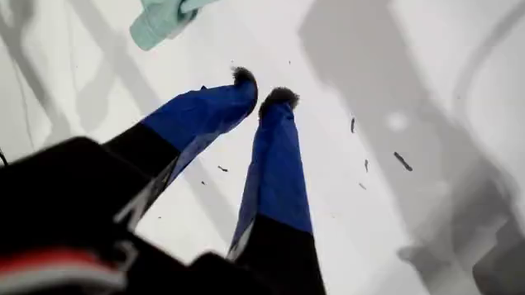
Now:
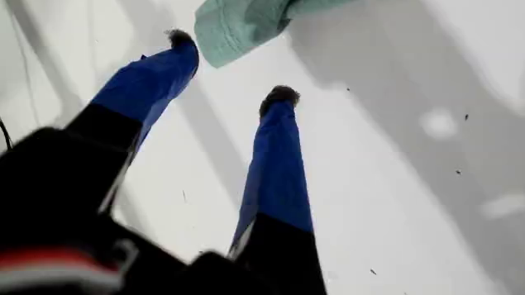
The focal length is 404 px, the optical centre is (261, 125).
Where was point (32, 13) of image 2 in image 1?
[28, 57]
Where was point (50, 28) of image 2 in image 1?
[41, 65]
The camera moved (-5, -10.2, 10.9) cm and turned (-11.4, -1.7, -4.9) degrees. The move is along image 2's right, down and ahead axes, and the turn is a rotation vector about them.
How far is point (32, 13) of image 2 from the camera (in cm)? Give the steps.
In image 1: (28, 57)
Lens distortion: small
With the camera's turn undone = (28, 57) rotated by (11.4, 1.7, 4.9) degrees = (41, -48)
Parallax in y = -48 - 13 = -61 px
Pixels from centre = -48 - 125 = -173 px
Depth = (focal length · move down - pixels from centre · move ahead) / parallax = (404 · (-10.2) - (-173) · 10.9) / (-61) = (-4120.8 - (-1885.7)) / (-61) = -2235.1 / (-61) = 36.6 cm
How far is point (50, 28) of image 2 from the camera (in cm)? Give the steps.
In image 1: (41, 65)
Lens distortion: small
With the camera's turn undone = (41, 65) rotated by (11.4, 1.7, 4.9) degrees = (54, -38)
Parallax in y = -38 - 28 = -66 px
Pixels from centre = -38 - 125 = -163 px
Depth = (focal length · move down - pixels from centre · move ahead) / parallax = (404 · (-10.2) - (-163) · 10.9) / (-66) = (-4120.8 - (-1776.7)) / (-66) = -2344.1 / (-66) = 35.5 cm
